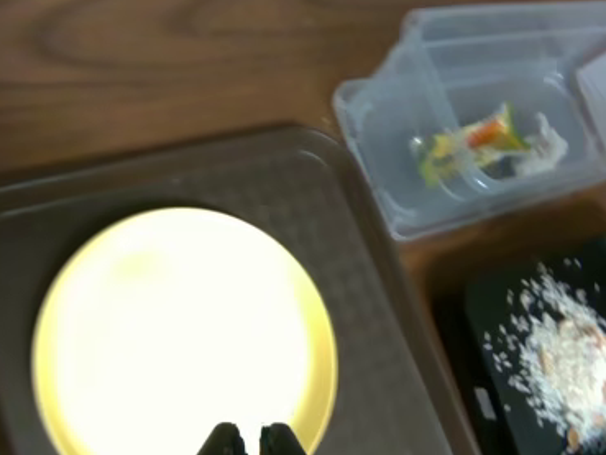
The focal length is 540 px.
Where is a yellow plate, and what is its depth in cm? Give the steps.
Position in the image: (184, 345)
Opposite edges: (37, 399), (325, 309)
Size in pixels = sqrt((325 - 37)^2 + (399 - 309)^2) = 302 px
Physical size: about 18.9 cm
Depth = focal length * physical size / size in pixels = 540 * 18.9 / 302 = 33.8 cm
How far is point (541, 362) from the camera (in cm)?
44.2
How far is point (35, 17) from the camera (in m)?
0.363
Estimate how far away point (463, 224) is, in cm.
45.6
